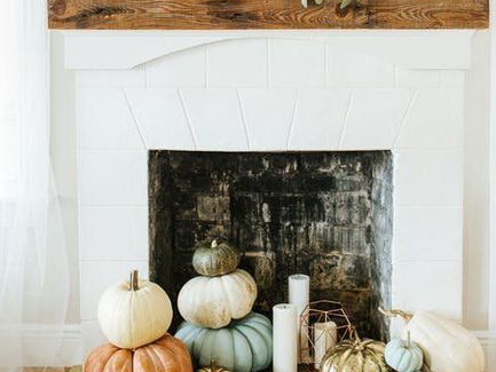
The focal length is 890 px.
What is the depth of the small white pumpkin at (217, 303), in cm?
286.7
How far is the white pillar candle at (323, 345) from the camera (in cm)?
295.5
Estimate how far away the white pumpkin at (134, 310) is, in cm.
266.2
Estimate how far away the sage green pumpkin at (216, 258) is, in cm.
290.2
